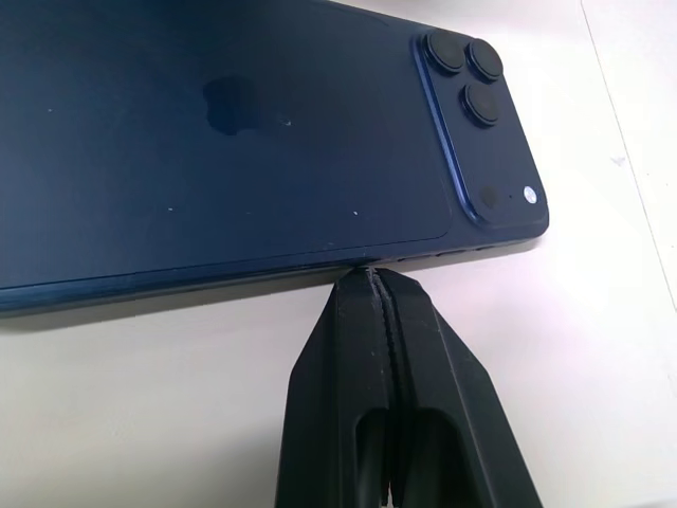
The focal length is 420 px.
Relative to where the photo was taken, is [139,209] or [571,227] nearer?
[139,209]

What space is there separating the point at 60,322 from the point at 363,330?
2.16 inches

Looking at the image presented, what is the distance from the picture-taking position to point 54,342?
76 mm

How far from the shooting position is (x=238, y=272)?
82 mm

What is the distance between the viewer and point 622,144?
18.6 cm

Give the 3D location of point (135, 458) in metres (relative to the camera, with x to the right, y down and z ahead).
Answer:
(-0.039, 0.040, 0.081)

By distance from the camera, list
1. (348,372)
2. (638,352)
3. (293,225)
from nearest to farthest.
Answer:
(348,372)
(293,225)
(638,352)

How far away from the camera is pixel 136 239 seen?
0.250 feet

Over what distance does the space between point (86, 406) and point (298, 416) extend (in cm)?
4.7

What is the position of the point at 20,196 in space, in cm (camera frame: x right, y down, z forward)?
(-5.4, -1.0, 7.1)

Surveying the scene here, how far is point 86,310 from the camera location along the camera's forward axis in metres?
0.076

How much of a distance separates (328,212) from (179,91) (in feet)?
0.134

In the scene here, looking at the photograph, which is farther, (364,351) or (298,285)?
(298,285)

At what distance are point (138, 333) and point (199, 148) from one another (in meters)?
0.039

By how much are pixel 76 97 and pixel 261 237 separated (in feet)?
0.146

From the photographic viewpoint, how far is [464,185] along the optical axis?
118 mm

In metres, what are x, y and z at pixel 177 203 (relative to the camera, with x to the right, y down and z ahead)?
(-0.030, -0.010, 0.081)

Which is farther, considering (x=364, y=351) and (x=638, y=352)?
(x=638, y=352)

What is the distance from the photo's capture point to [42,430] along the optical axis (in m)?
0.076

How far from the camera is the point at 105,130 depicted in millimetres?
80

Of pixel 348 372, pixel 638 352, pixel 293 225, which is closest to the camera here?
pixel 348 372

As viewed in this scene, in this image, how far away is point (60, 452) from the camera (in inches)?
3.03

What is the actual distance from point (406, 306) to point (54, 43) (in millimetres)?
85
